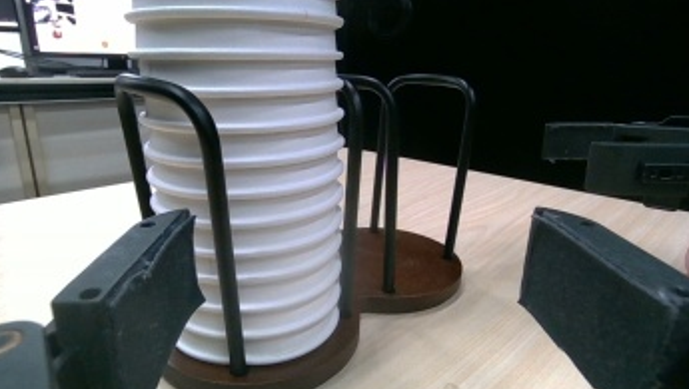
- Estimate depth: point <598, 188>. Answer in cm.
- 21.1 cm.
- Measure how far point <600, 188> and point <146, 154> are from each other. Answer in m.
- Roughly 0.204 m.
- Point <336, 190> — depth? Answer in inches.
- The depth is 7.6 in.
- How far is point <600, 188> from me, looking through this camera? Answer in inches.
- I'd estimate 8.3 in.
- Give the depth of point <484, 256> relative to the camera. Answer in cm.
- Its depth is about 33.0 cm.
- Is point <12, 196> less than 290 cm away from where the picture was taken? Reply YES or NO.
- YES
